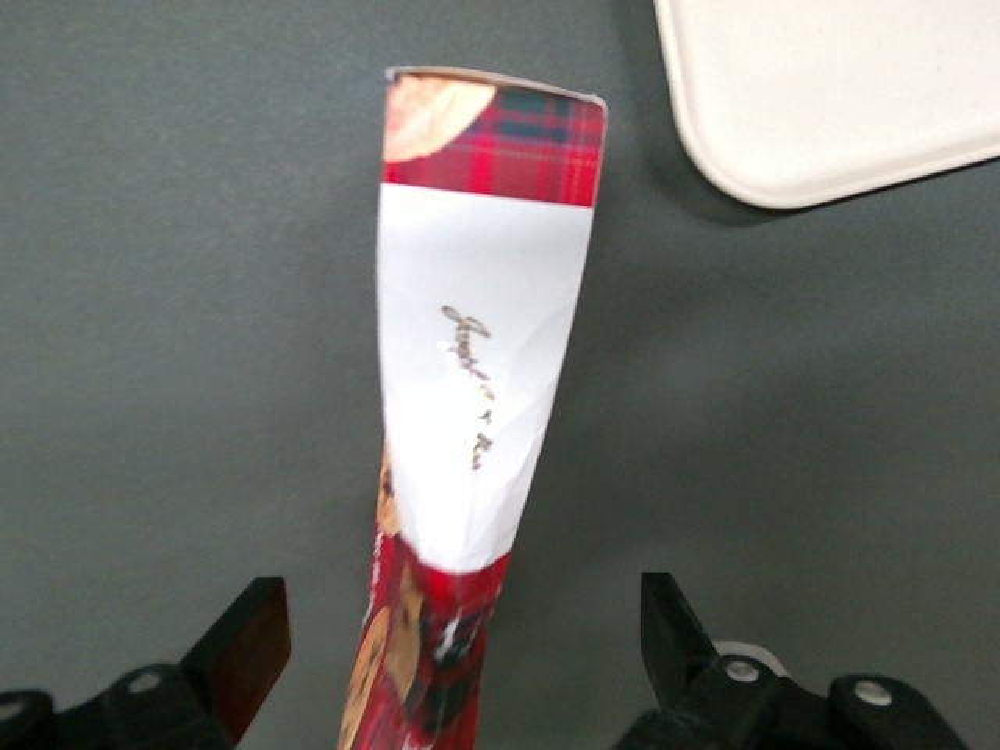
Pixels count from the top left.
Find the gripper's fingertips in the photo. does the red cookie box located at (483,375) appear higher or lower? higher
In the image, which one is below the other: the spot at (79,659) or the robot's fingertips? the spot at (79,659)
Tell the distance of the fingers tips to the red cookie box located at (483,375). 7.4 cm
